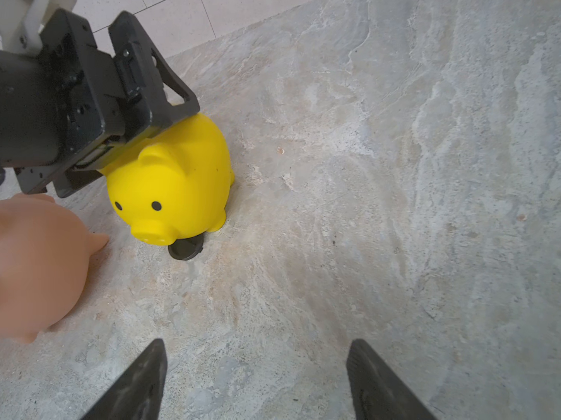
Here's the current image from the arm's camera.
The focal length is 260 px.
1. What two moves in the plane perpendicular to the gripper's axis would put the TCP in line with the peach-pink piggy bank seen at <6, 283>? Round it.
left: 7 in, down: 2 in
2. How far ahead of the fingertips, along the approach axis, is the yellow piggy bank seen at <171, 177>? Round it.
4 in
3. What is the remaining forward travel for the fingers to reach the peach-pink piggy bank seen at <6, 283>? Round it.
3 in
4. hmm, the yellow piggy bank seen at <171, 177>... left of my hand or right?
left
